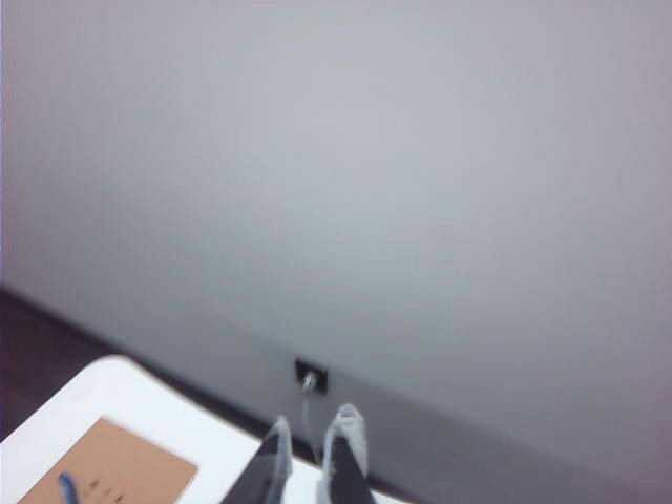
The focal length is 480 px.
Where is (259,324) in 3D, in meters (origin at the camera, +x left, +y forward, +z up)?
(0.199, 1.156, -0.181)

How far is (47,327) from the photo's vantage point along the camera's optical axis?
5.787 feet

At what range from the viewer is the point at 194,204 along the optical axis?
40.21 inches

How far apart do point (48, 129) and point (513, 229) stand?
105.6 cm

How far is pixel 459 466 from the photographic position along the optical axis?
3.568 ft

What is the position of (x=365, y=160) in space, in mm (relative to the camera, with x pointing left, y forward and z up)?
(-39, 770, 146)

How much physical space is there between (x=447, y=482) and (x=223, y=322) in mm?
672

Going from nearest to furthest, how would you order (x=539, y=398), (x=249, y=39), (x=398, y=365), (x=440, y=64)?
1. (x=440, y=64)
2. (x=249, y=39)
3. (x=539, y=398)
4. (x=398, y=365)

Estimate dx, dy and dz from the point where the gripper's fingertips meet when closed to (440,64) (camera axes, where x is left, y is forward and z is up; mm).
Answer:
(-141, 546, 286)

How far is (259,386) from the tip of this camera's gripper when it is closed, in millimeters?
1291

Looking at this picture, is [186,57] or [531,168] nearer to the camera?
[531,168]

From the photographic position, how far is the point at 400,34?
2.114 ft

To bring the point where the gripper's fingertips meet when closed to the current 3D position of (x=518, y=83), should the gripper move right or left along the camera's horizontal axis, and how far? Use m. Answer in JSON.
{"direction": "right", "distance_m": 0.233}

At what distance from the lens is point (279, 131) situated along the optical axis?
0.82 m

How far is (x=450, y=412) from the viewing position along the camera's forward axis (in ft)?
3.28

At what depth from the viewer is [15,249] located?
156.7cm

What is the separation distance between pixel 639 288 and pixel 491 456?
520 millimetres

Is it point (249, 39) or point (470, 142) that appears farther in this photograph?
point (249, 39)

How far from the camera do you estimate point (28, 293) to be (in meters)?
1.70

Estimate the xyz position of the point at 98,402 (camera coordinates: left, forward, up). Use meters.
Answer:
(0.374, 0.736, -0.233)

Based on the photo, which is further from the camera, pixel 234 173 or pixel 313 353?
pixel 313 353

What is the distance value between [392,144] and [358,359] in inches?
20.26

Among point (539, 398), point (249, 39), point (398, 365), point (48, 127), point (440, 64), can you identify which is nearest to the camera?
point (440, 64)

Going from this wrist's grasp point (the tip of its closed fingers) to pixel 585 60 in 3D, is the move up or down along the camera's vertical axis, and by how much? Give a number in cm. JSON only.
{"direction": "up", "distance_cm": 26.2}

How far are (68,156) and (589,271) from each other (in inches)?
44.63

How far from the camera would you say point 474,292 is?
0.81 meters

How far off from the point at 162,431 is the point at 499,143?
24.91 inches
